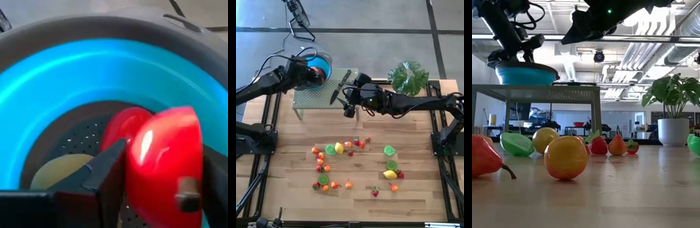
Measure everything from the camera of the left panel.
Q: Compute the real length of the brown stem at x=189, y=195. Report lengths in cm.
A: 1.2 centimeters
